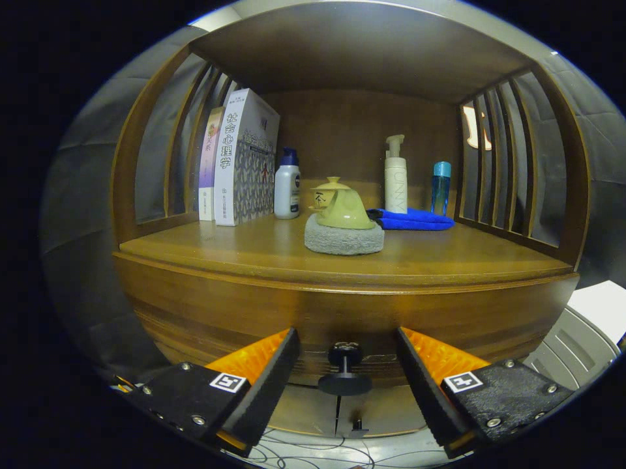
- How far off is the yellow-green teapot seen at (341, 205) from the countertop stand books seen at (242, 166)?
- About 7.5 in.
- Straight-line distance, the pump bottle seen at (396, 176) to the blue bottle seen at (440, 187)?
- About 3.5 in.
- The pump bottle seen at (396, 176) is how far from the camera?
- About 14.0 in.
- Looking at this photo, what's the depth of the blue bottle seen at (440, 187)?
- About 13.2 in.
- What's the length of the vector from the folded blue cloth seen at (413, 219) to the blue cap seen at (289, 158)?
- About 9.0 in.
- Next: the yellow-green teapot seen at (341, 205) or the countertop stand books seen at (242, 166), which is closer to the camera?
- The yellow-green teapot.
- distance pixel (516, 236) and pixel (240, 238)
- About 14.9 in.
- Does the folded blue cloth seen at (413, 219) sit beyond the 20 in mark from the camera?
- No.
